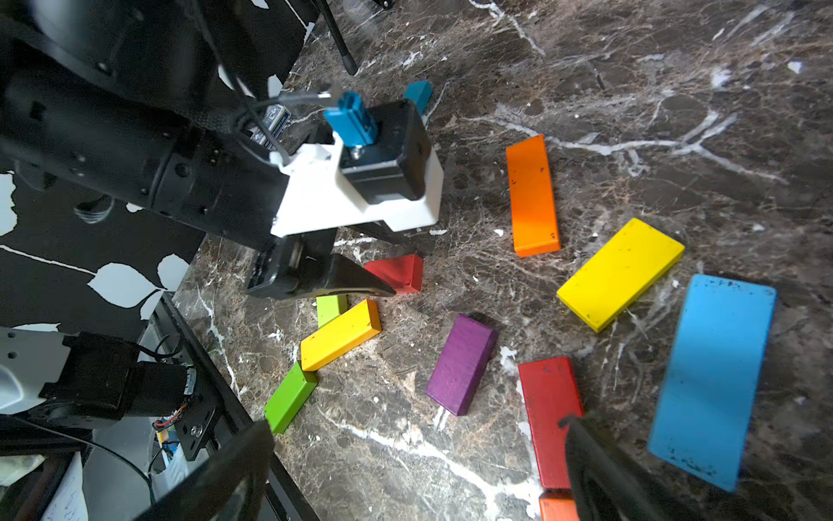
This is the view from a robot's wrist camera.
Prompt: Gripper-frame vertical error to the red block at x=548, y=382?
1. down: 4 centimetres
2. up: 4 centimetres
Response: 1

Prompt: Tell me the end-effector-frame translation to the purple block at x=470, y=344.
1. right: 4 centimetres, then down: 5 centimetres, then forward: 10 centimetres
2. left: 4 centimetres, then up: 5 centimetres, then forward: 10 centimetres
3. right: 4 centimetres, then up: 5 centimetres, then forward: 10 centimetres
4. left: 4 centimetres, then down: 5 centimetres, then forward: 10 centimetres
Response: 1

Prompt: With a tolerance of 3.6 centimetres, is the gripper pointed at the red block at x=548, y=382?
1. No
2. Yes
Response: 1

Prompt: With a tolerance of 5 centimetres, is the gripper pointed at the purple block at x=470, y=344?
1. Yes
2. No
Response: 2

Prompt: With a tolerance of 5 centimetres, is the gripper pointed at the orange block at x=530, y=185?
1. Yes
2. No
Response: 2

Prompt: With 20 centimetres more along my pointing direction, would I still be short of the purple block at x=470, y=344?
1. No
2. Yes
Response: 1

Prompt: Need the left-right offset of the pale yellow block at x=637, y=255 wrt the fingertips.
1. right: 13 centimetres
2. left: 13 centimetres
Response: 1

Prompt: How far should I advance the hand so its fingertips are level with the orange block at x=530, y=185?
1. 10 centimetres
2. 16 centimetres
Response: 2

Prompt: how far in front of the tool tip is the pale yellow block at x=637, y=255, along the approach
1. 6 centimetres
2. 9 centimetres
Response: 2

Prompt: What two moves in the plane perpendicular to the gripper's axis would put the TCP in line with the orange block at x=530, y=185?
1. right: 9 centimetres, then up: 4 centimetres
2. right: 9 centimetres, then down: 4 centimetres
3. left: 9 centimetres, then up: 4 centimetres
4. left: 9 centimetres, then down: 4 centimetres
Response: 1

